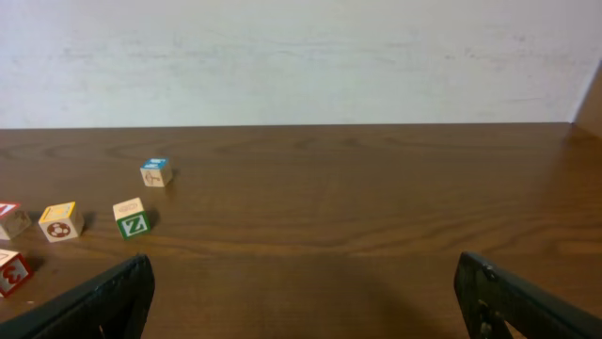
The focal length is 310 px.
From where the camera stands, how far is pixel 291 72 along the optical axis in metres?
0.558

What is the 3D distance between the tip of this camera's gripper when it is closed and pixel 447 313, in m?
0.230

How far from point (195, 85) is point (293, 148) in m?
0.224

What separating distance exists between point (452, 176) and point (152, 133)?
0.544m

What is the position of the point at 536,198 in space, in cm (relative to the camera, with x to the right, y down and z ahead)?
(31.3, 3.9, 39.7)

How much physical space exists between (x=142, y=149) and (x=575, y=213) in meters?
0.646

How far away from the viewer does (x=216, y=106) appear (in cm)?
59.2

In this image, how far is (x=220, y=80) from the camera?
1.856ft

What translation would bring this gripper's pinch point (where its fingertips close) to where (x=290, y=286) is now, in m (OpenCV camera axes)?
(-0.008, 0.078, 0.195)

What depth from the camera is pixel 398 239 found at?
1.110 ft

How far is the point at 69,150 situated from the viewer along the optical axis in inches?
21.43

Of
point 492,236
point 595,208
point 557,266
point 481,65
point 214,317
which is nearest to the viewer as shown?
point 214,317

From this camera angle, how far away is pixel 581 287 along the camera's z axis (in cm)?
27.9

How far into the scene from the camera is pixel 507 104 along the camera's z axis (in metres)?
0.590

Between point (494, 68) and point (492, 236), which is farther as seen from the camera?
point (494, 68)

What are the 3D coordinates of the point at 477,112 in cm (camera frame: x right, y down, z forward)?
(35.4, -11.0, 59.9)

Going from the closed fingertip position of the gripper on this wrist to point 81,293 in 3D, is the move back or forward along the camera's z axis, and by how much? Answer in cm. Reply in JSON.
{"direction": "back", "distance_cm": 2.8}

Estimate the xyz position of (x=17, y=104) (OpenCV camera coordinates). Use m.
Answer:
(-0.550, -0.124, 0.592)

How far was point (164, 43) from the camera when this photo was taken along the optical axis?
1.747 feet

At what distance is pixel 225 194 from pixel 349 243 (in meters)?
0.184

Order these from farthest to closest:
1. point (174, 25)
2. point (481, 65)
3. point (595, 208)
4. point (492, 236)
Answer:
point (481, 65)
point (174, 25)
point (595, 208)
point (492, 236)

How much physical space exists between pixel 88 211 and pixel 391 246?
38.1 cm

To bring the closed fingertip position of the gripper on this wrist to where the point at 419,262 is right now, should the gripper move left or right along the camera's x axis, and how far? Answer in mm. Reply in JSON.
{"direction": "right", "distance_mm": 124}

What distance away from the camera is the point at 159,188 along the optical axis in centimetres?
43.6

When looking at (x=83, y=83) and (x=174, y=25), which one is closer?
(x=174, y=25)

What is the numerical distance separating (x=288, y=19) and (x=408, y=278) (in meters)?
0.438
